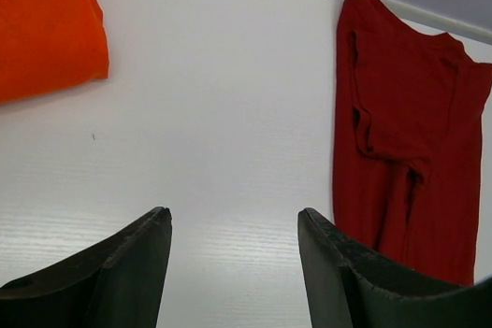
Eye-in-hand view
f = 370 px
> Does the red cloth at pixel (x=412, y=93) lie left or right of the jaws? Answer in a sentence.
Relative to the gripper, the red cloth at pixel (x=412, y=93) is on the right.
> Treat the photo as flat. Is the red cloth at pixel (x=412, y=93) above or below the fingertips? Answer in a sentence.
The red cloth at pixel (x=412, y=93) appears above the fingertips in the photo.
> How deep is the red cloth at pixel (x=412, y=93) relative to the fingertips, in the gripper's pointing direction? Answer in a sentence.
In the pointing direction, the distance still to close between the jaws and the red cloth at pixel (x=412, y=93) is 314 millimetres.
